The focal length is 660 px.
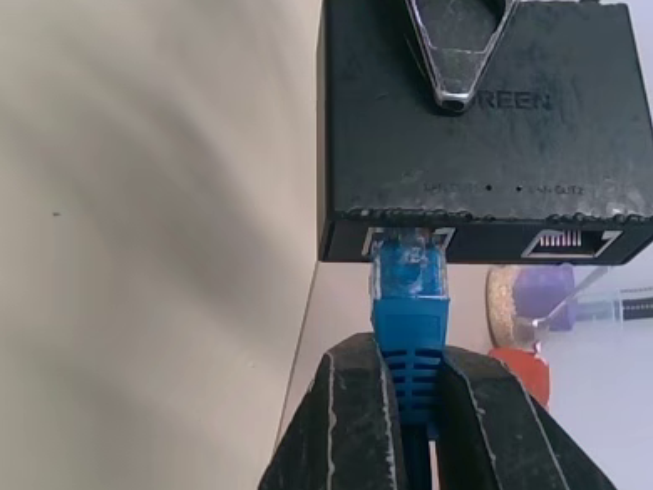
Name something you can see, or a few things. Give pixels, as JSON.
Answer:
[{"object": "blue Ethernet cable", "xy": [411, 293]}]

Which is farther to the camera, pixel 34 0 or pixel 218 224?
pixel 218 224

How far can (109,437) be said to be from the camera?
196 millimetres

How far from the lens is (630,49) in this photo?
5.04 inches

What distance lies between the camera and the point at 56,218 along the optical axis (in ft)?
0.64

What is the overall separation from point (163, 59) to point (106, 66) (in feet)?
0.10

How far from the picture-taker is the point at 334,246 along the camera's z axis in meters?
0.12

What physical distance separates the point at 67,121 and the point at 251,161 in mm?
102

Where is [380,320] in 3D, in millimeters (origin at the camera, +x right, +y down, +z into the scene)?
(8, 11, 94)

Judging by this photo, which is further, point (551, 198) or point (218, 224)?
point (218, 224)

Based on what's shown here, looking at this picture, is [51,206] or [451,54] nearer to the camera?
[451,54]

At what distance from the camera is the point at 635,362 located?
76.5 cm

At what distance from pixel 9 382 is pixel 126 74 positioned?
11.4cm

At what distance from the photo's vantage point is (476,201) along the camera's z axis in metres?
0.11

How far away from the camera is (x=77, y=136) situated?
0.681ft

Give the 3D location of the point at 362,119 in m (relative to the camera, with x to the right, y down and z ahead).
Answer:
(0.006, -0.022, 0.116)

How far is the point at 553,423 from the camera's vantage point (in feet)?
0.23
